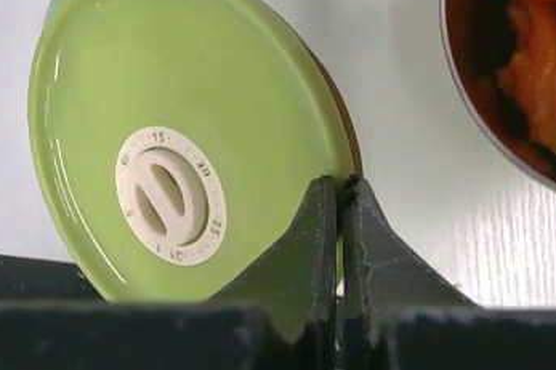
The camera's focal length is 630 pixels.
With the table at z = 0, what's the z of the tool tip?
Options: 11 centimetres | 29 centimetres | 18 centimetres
11 centimetres
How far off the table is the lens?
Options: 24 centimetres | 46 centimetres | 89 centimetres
24 centimetres
